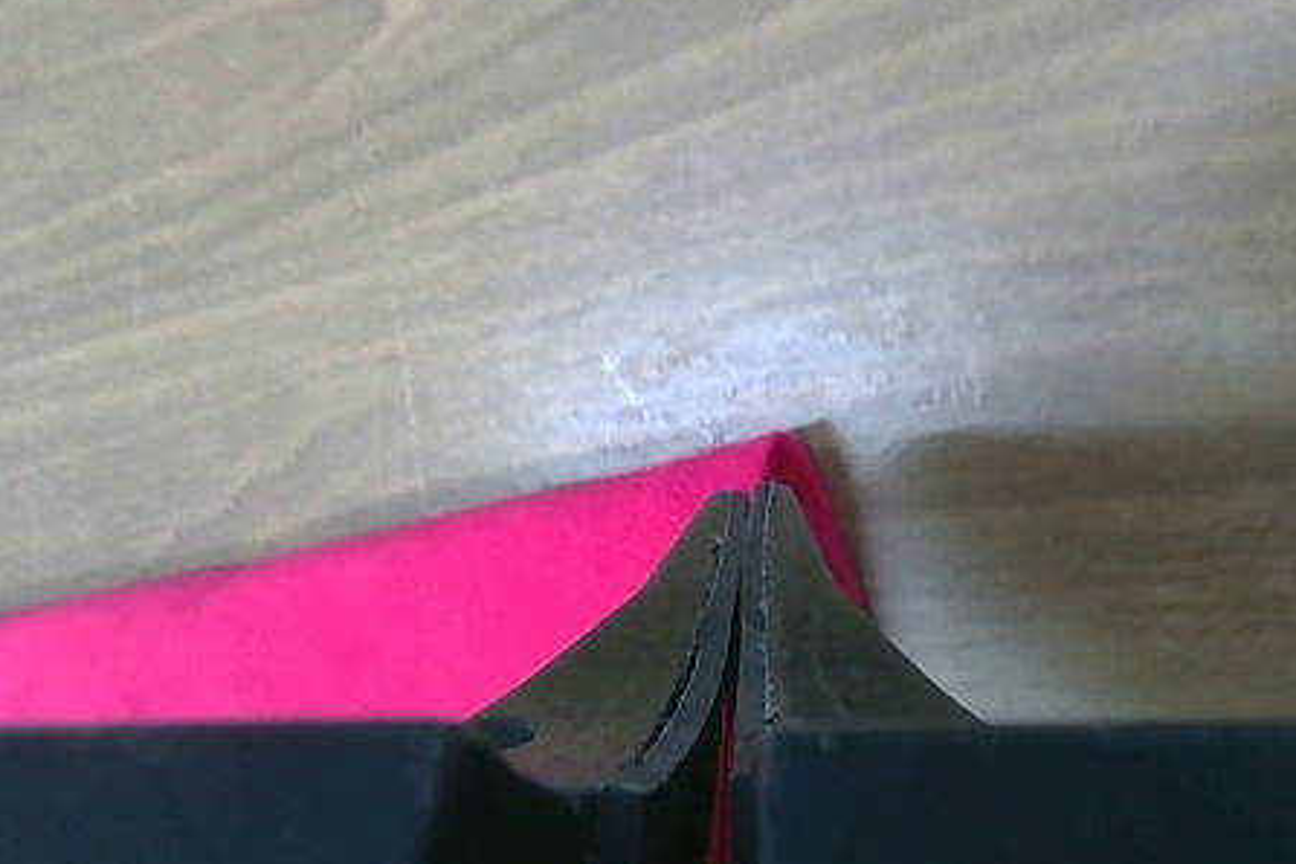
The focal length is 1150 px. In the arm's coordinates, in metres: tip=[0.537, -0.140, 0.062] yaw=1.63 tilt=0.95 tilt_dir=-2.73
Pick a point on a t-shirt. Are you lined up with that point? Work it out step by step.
T-shirt: pixel (294, 627)
Going straight down, the gripper lands at: (834, 485)
Offset right in the picture ≈ -0.112 m
Offset up in the picture ≈ -0.031 m
Picture right, in the arm's axes = (cos(yaw), sin(yaw)) = (cos(1.63), sin(1.63)) = (-0.059, 0.998)
Picture up, in the arm's axes = (-sin(yaw), cos(yaw)) = (-0.998, -0.059)
Move = offset right × picture right + offset up × picture up = -0.112 × (-0.059, 0.998) + (-0.031) × (-0.998, -0.059) = (0.038, -0.110) m
Goal = tip + move = (0.537, -0.140) + (0.038, -0.110) = (0.575, -0.250) m
Distance to move = √(0.038² + (-0.110)²) = 0.116 m
Lined up (within 0.02 m)? 0.116 ≥ 0.02, so no
